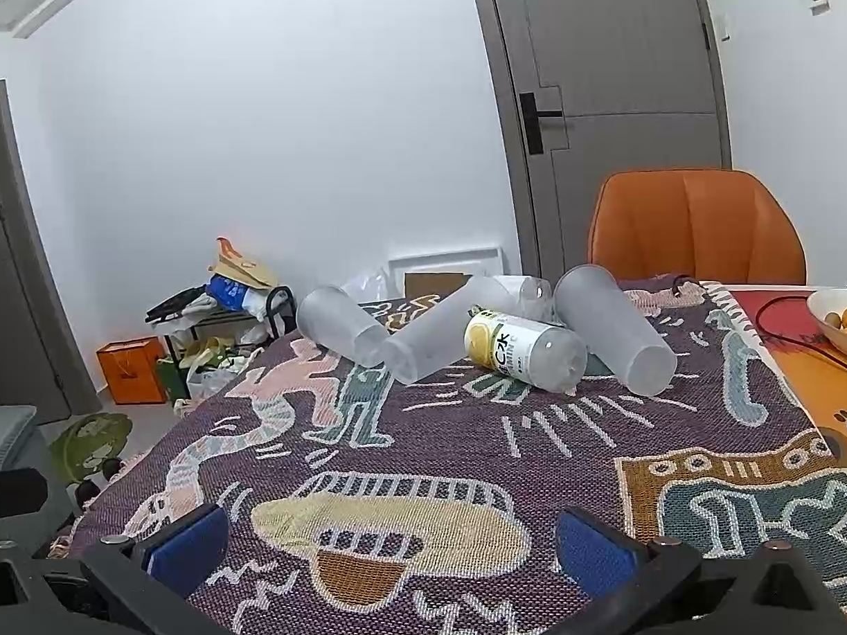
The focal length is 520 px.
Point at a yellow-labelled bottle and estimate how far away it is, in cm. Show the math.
Position in the image: (525, 352)
Edge pixels: (516, 379), (533, 321)
Apparent size = √((533 − 516)² + (379 − 321)²) = 60 px
Real size ≈ 6.0 cm
Depth = focal length × real size / apparent size = 520 × 6.0 / 60 = 52.0 cm
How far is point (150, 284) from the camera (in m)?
2.457
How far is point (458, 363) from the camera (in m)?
0.594
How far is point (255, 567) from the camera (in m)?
0.354
